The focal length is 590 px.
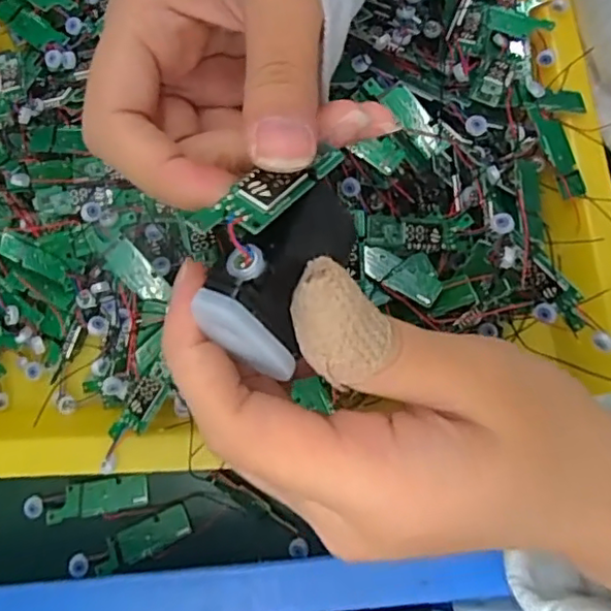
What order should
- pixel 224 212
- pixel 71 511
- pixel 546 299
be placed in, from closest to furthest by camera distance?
pixel 224 212 → pixel 546 299 → pixel 71 511

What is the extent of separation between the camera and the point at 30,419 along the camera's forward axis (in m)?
0.26

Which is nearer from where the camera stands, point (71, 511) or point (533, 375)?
point (533, 375)

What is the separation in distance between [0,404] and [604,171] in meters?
0.28

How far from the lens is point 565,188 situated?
0.27 m

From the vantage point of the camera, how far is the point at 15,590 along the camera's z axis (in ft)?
0.77

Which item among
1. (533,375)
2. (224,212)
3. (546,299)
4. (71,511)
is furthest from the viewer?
(71,511)

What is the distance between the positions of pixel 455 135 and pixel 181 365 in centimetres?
16.3

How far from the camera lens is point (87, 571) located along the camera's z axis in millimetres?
272

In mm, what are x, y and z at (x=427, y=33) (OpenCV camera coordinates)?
(56, -127, 262)

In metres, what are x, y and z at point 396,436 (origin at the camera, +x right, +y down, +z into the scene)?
(0.018, 0.026, 0.142)

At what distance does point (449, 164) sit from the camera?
25.0 cm

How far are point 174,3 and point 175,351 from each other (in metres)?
0.09

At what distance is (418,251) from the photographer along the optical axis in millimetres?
246

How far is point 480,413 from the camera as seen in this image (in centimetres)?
14.7

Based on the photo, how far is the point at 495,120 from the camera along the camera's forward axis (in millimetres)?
260

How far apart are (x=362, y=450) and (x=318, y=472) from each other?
0.034ft

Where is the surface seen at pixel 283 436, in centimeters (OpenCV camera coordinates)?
(-0.6, 2.6, 13.7)

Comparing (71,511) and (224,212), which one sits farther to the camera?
(71,511)

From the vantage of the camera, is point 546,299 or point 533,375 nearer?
point 533,375

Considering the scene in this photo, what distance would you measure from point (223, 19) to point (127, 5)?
0.03 metres

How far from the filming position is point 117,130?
0.13 m
